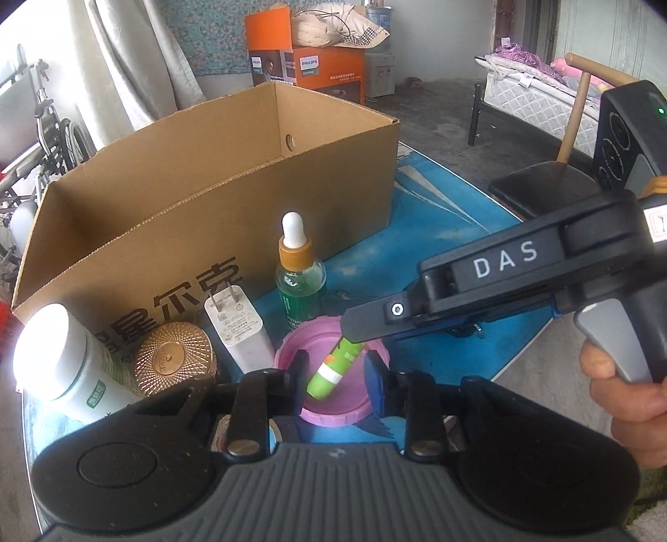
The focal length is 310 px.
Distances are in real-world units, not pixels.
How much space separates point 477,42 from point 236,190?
366.3cm

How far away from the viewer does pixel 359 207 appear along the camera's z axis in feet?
0.814

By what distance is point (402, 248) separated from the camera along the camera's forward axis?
11.01 inches

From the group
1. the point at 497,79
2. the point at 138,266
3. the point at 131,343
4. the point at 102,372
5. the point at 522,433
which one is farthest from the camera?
the point at 497,79

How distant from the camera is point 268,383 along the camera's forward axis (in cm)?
9.5

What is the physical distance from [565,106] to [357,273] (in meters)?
1.370

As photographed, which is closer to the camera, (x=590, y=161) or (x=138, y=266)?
(x=138, y=266)

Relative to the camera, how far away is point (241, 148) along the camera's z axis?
0.367 metres

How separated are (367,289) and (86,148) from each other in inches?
65.96

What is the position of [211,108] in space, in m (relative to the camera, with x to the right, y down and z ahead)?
(-0.149, -0.208, 0.309)

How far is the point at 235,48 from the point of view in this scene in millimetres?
1477

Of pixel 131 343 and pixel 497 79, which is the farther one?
pixel 497 79

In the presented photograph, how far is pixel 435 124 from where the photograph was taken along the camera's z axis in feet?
5.627

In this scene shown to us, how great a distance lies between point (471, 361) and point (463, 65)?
3.465m

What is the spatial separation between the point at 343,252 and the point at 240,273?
10.1cm

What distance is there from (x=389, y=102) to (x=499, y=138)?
0.849 meters

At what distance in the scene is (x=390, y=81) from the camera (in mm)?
2012

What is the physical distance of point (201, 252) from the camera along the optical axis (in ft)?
0.583

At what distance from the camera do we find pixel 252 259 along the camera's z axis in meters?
0.209

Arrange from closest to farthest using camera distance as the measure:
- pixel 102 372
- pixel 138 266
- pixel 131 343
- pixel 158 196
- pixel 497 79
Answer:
pixel 102 372 < pixel 138 266 < pixel 131 343 < pixel 158 196 < pixel 497 79

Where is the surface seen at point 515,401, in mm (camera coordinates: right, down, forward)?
(51, 33, 73)

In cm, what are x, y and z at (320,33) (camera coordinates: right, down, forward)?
(-6.7, -110.2, 104.7)

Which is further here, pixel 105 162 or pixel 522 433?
pixel 105 162
